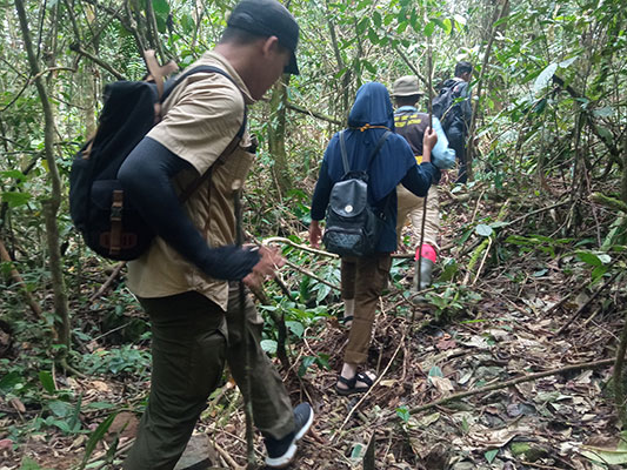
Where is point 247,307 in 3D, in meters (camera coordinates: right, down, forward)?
(-0.31, 0.34, 2.33)

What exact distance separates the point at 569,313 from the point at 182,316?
2910 millimetres

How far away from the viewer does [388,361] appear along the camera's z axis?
3652mm

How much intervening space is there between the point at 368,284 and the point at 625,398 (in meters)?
1.59

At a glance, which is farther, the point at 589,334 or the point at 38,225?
the point at 38,225

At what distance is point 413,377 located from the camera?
131 inches

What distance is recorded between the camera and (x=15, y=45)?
8944 mm

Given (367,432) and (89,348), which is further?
(89,348)

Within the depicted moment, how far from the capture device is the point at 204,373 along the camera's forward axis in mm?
2035

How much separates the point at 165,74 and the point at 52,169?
63.9 inches

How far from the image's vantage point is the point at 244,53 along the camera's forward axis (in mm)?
1910

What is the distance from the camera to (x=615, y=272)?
315cm

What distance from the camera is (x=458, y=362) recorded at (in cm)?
333

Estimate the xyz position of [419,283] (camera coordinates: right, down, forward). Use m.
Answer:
(0.86, 0.40, 4.04)

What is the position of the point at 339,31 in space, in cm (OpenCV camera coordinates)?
(40, -317, 775)

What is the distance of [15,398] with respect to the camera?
9.64 feet

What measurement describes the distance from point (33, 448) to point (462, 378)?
2495mm

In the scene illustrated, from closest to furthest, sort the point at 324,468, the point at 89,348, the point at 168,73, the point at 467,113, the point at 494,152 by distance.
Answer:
1. the point at 168,73
2. the point at 324,468
3. the point at 89,348
4. the point at 494,152
5. the point at 467,113

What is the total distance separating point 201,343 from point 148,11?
1579 mm

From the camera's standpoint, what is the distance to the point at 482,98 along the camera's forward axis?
6205mm

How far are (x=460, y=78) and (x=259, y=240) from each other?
4.45 meters

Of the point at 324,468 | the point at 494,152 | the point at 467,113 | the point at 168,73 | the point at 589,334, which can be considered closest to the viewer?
the point at 168,73
